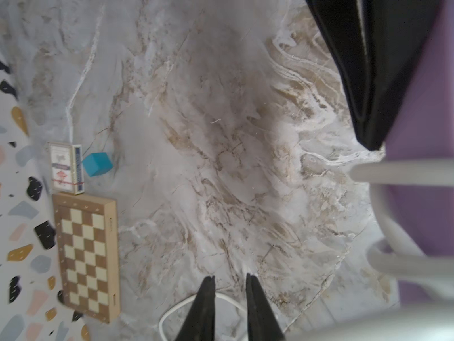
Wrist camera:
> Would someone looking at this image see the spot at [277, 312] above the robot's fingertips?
no
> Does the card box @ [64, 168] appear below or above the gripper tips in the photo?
above
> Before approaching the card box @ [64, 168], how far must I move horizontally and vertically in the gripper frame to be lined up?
left by 0.312 m / down by 0.059 m
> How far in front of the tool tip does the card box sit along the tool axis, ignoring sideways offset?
0.263 m
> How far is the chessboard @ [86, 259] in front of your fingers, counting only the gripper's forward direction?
0.199 m
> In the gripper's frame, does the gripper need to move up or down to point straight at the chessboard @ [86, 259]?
down
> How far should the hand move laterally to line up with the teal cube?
left by 0.228 m
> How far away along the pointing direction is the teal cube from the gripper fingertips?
0.238 m
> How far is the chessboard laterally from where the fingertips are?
left by 0.278 m
